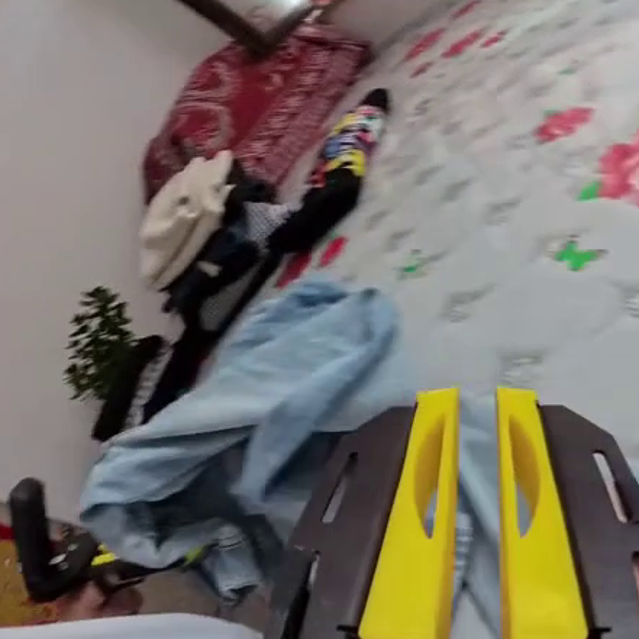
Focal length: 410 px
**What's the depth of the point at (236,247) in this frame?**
110.0 centimetres

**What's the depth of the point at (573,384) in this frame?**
27.9 centimetres

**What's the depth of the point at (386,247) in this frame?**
67.8 centimetres

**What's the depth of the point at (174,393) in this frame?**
131.9 centimetres

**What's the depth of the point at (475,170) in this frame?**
58.5 centimetres

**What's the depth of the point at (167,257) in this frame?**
112.7 centimetres

